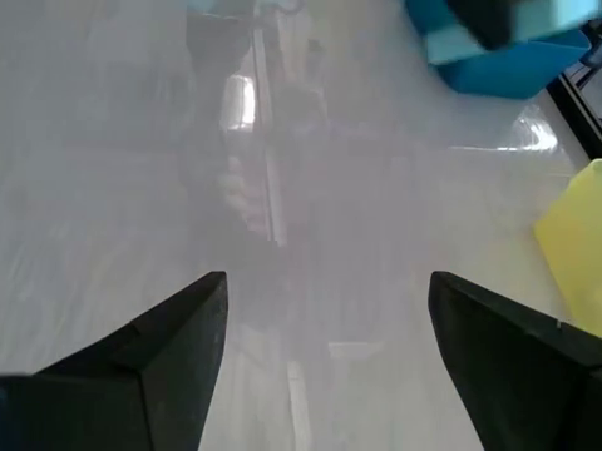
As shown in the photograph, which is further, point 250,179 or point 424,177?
point 424,177

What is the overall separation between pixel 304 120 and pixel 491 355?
0.918 ft

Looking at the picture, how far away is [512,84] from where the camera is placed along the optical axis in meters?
0.416

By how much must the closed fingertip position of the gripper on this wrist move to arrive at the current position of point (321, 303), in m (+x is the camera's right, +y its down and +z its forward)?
(0.006, 0.030, 0.140)

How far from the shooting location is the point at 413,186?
326mm

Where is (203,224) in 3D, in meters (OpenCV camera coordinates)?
(-0.062, 0.000, 0.257)

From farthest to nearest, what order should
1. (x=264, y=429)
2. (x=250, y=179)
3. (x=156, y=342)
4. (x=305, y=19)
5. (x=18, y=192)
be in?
(x=305, y=19), (x=250, y=179), (x=18, y=192), (x=264, y=429), (x=156, y=342)

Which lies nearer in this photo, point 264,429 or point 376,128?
point 264,429

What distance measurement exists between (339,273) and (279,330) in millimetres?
56

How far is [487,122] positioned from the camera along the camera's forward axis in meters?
0.401

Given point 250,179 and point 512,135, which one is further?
point 512,135

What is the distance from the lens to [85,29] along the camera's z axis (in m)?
0.328

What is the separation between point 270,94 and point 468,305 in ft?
0.956

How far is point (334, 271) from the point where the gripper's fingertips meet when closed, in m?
0.156

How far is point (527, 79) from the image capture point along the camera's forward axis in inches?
16.23

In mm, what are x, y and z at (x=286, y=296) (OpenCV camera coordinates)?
(-9, 43, 246)

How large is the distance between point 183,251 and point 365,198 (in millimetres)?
139

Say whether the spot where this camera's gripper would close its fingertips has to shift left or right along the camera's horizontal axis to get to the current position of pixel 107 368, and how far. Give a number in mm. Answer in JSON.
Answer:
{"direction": "left", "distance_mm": 34}

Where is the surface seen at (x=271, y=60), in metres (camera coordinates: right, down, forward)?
(-0.027, -0.150, 0.367)

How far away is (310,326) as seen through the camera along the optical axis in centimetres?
23.9

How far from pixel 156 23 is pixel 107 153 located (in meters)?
0.159

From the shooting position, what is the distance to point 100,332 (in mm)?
206

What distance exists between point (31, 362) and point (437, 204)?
0.926 feet

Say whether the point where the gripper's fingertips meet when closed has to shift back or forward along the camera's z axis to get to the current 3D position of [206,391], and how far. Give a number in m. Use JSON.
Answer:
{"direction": "back", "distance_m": 0.023}

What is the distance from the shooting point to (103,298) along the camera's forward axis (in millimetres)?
216

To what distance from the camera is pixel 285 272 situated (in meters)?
0.254

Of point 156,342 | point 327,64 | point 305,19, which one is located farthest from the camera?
point 305,19
